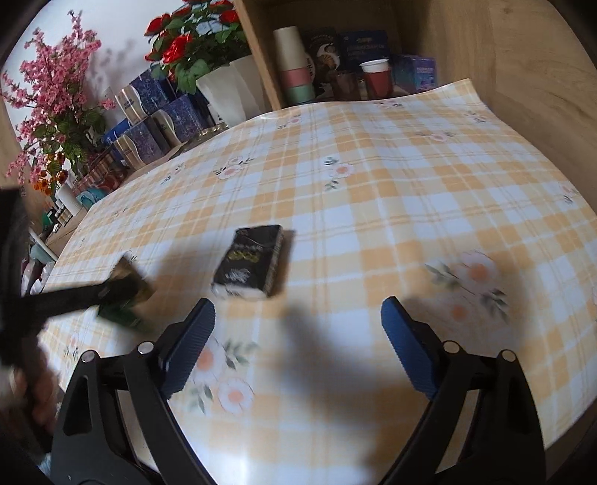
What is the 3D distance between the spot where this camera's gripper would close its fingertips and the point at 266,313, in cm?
4.3

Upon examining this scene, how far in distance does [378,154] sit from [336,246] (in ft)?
0.490

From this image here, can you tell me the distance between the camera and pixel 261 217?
23.6 centimetres

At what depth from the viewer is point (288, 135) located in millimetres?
373

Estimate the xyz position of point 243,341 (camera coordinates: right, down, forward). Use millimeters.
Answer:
(-40, 73, 149)

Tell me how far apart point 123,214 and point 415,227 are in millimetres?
516

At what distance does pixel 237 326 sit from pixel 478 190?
0.260 m

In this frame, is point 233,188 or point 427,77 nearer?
point 233,188

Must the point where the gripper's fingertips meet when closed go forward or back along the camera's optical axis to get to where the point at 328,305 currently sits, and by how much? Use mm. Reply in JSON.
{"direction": "forward", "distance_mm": 23}

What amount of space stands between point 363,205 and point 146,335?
24.2 cm

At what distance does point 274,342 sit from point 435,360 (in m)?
0.108

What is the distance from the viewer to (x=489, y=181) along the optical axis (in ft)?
0.603

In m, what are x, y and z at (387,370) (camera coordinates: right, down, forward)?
(0.052, 0.077, 0.112)

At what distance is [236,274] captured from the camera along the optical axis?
0.166 metres

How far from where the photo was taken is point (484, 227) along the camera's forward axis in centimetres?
15.3

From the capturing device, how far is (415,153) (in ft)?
0.811

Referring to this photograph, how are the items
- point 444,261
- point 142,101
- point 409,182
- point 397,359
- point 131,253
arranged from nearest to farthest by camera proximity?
point 397,359 < point 444,261 < point 409,182 < point 131,253 < point 142,101

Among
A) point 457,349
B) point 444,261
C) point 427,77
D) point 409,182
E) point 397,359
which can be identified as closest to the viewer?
point 457,349

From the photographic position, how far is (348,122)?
33.9cm

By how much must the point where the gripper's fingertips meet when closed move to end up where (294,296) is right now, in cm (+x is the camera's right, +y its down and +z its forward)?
(-0.4, 0.5, 3.5)

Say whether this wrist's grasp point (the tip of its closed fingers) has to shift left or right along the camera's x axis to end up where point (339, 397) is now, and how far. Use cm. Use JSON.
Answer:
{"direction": "right", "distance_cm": 2.2}

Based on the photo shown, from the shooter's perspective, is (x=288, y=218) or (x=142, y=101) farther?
(x=142, y=101)

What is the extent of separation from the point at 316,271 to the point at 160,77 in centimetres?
55.2

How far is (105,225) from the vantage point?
390 millimetres

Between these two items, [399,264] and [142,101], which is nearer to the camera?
[399,264]

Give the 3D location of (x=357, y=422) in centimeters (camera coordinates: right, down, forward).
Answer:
(3.3, 10.3, 9.6)

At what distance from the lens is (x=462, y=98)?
33.3cm
